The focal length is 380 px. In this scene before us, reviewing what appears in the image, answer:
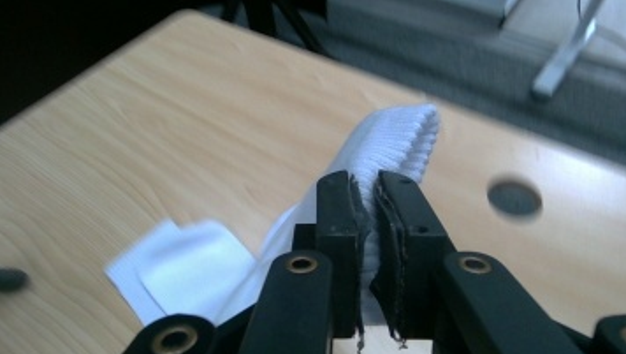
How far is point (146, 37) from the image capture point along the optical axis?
56.7 cm

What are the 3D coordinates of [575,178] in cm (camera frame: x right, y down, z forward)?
(25.0, 0.2, 35.1)

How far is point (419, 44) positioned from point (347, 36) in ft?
1.031

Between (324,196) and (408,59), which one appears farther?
(408,59)

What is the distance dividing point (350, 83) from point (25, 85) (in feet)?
3.312

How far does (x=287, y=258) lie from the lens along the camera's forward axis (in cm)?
7.2

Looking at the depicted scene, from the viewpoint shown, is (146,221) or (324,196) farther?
(146,221)

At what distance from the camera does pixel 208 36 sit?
21.79 inches

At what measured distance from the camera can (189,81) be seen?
0.497 meters

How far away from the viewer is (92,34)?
3.807 feet

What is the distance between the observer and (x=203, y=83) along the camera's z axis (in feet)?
1.610

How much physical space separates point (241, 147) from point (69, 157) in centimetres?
19.7

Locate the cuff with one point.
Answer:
[398,143]

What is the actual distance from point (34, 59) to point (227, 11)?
0.710 metres

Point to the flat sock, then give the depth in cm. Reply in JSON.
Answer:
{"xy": [181, 268], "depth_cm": 33.2}

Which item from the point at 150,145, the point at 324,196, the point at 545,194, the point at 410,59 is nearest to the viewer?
the point at 324,196

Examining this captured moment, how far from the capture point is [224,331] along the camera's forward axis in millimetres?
63

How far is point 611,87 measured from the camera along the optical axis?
1332mm

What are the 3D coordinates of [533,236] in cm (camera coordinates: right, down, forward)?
(19.2, 5.2, 32.2)
